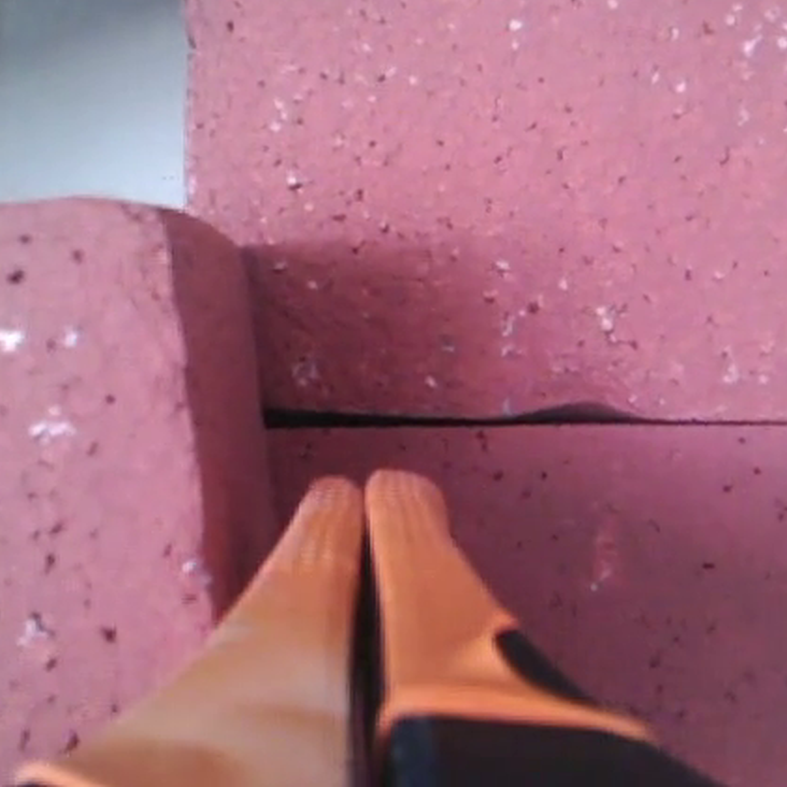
Describe the move, relative to the hand, that would put the fingertips at the brick at (25,505). Report lengths in metres. No need to be exact.
0.04 m left / 0.01 m up / 0.01 m back
